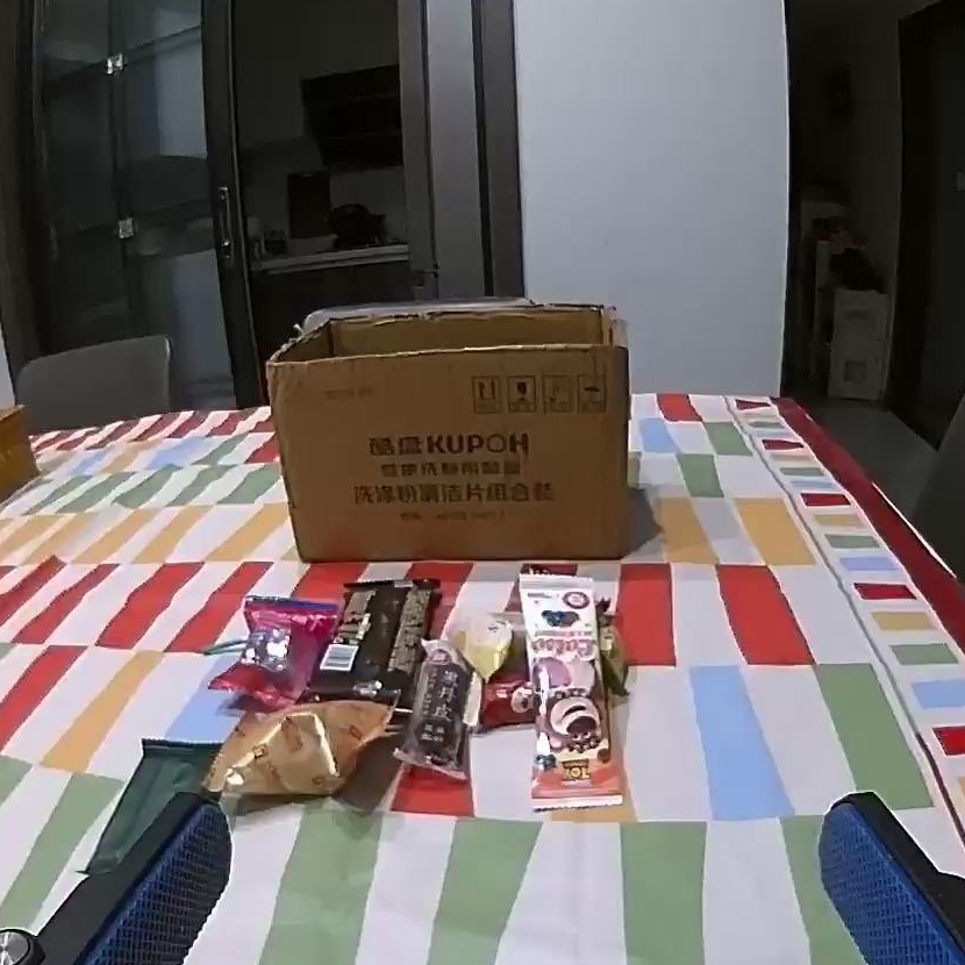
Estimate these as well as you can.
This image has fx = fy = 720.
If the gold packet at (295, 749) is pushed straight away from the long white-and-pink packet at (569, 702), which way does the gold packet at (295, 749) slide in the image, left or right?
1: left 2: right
1
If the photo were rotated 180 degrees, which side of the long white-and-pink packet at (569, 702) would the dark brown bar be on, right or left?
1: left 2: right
2
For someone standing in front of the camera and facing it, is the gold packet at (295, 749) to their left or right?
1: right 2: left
1
